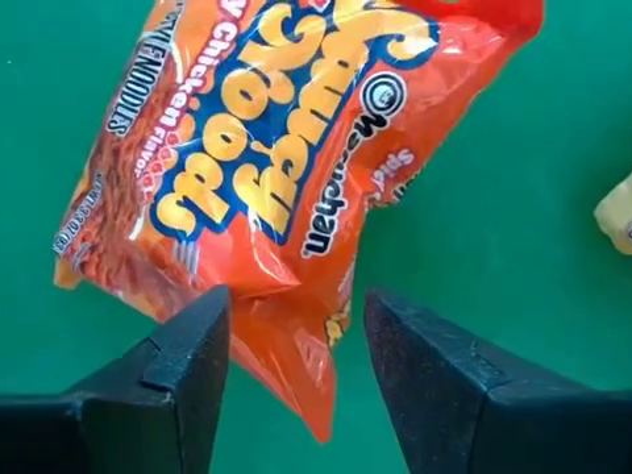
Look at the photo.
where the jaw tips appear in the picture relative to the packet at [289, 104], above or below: Below
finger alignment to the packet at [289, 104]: Left 0.5 centimetres, up 4.9 centimetres
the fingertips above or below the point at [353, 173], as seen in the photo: Below
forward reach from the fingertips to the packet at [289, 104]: 2.6 centimetres
